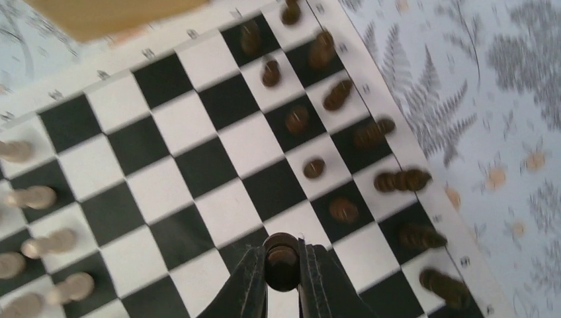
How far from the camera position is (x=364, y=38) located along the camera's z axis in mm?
227

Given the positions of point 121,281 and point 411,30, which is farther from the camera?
point 411,30

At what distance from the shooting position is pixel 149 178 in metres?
0.21

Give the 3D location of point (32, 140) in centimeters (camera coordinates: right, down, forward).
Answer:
(-18.2, -1.5, 20.5)

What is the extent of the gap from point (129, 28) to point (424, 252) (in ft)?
0.92

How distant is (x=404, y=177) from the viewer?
169 mm

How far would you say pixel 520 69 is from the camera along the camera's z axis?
22.9 centimetres

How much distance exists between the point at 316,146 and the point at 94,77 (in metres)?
0.17

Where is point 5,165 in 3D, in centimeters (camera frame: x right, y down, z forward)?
(-19.9, 0.3, 20.3)

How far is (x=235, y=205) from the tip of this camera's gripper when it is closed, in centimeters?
11.6

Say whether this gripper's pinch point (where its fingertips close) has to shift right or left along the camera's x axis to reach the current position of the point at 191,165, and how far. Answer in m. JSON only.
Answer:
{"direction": "left", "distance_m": 0.068}

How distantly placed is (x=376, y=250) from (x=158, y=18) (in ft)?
0.78

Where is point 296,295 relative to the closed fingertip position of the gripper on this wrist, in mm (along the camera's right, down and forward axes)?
(9, 61, 105)

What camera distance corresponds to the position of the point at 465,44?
230 mm

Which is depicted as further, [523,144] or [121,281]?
[523,144]

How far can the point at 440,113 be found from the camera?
0.22 m

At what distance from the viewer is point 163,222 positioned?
0.20 m

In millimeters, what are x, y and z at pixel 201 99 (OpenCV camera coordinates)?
(-61, -47, 214)

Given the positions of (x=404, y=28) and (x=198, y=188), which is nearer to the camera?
(x=198, y=188)

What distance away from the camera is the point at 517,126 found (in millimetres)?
224

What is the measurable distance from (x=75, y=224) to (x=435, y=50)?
0.30 m

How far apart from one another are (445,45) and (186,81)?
8.21 inches

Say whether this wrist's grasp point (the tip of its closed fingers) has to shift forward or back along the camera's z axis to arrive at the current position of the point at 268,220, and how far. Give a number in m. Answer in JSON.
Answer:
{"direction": "forward", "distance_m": 0.110}

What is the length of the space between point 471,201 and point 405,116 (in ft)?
0.27

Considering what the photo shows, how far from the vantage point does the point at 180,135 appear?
0.21m
